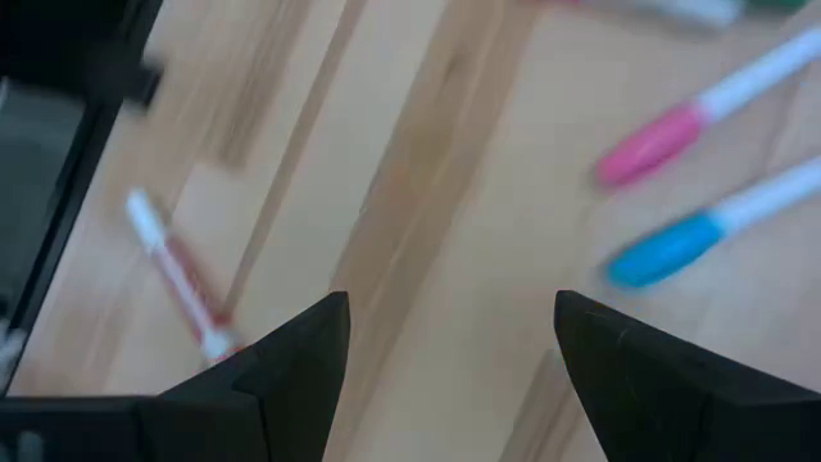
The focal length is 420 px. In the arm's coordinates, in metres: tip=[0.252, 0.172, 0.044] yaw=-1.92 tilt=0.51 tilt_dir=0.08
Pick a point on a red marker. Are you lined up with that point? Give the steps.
Red marker: at (180, 277)
Where the gripper would land: (470, 293)
Gap right in the picture ≈ -0.133 m
Gap up in the picture ≈ 0.005 m
Picture right, in the arm's axes = (cos(yaw), sin(yaw)) = (cos(-1.92), sin(-1.92)) = (-0.342, -0.940)
Picture up, in the arm's axes = (-sin(yaw), cos(yaw)) = (0.940, -0.342)
Move = gap right × picture right + gap up × picture up = -0.133 × (-0.342, -0.940) + 0.005 × (0.940, -0.342) = (0.050, 0.123) m
Target = tip + move = (0.252, 0.172) + (0.050, 0.123) = (0.302, 0.295) m
Distance to move = √(0.050² + 0.123²) = 0.133 m
Lined up (within 0.02 m)? 0.133 ≥ 0.02, so no
